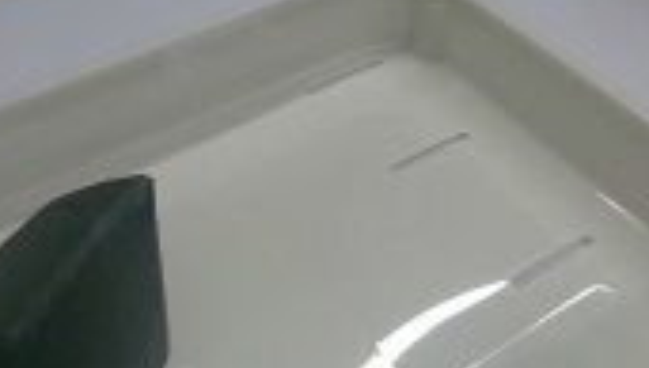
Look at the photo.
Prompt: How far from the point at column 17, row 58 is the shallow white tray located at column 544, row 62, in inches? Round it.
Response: 8 inches

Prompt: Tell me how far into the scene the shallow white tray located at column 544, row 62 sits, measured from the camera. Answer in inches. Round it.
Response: 11 inches

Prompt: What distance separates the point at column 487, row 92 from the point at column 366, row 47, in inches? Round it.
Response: 2 inches

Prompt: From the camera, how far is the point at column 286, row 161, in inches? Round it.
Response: 12 inches

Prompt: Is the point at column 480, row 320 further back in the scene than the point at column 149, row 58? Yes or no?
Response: no

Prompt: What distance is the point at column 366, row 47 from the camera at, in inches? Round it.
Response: 13 inches

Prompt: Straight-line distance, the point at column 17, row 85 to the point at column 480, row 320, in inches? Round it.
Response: 8 inches

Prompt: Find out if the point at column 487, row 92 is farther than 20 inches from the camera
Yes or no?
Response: no

